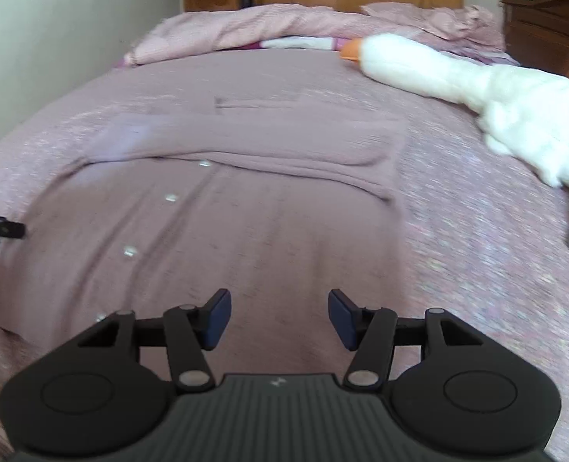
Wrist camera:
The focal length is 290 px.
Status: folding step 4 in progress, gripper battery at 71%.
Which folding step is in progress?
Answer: Folding step 4 is in progress.
Tell me if point x=329, y=128 is nearer to the camera than 90 cm.
Answer: yes
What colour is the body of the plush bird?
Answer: White
Which one's nearer, point x=143, y=153 or the cardigan at x=259, y=227?
Answer: the cardigan at x=259, y=227
Can you tell how far the goose toy at x=469, y=79 is from the camera? Roughly is fine.
Answer: 41 cm
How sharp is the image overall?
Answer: Slightly soft
Who's farther from the camera here, point x=52, y=159 or point x=453, y=287?
Answer: point x=52, y=159
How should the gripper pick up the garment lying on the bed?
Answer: Pinch a fold of the fabric gently and lift slowly so it doesn't snag or stretch.
